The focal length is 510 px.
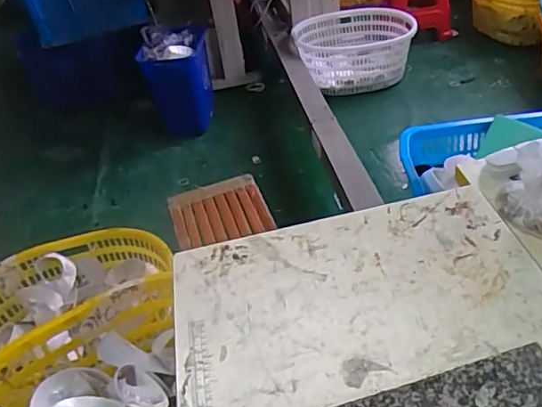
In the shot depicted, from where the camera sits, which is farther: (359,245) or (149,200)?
(149,200)

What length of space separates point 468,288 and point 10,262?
1.380 m

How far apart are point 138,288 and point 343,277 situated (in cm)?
49.3

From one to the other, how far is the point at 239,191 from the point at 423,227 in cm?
65.7

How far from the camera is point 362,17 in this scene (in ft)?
8.802

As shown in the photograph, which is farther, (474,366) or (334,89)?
(334,89)

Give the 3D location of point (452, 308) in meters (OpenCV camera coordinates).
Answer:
(0.255, 0.146, 0.722)

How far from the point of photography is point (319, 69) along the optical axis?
2.551 m

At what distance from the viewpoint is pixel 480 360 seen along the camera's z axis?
0.645m

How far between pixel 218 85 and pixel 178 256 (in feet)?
6.614

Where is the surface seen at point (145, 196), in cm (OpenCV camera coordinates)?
(-52.6, -3.8, 225.0)

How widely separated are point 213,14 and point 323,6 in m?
0.611

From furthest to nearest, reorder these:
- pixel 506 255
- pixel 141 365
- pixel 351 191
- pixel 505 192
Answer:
pixel 351 191
pixel 141 365
pixel 505 192
pixel 506 255

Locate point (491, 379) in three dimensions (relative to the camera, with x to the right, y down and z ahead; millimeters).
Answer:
(265, 209, 622)

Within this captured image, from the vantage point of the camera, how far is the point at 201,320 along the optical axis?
2.522 feet

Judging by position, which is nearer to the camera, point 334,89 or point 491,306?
point 491,306

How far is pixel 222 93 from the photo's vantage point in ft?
8.937

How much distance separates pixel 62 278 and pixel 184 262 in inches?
37.78

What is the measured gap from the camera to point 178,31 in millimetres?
2329

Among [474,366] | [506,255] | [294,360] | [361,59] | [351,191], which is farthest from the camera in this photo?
[361,59]

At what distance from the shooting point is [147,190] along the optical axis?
2.278 m

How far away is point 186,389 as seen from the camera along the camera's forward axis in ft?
2.273

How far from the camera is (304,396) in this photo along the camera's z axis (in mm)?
663
